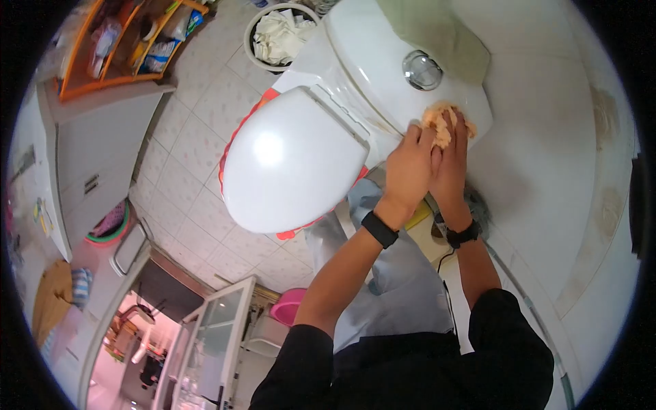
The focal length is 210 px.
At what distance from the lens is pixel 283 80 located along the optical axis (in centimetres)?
47.1

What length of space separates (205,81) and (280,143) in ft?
2.296

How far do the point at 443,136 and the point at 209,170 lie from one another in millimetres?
1110

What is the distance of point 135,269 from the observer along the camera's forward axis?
4.777ft

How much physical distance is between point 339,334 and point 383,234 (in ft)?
1.080

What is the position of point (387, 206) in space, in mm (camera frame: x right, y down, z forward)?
(91, -1, 297)

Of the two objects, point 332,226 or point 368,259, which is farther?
point 332,226

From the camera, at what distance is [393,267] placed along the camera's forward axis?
1.966ft

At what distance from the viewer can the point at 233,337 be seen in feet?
3.284

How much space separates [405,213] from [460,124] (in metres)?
0.183

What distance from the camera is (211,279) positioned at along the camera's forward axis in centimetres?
155.7

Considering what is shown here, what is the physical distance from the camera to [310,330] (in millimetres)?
264

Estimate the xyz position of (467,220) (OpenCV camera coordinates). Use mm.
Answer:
(246, 23, 301)

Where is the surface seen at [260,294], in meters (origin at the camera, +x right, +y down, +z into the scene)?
(-0.523, 0.707, 1.543)

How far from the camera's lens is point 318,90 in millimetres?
491

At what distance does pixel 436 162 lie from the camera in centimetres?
29.2

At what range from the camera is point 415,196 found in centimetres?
28.3

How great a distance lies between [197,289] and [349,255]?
6.164 ft

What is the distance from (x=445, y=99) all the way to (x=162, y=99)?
1249 millimetres
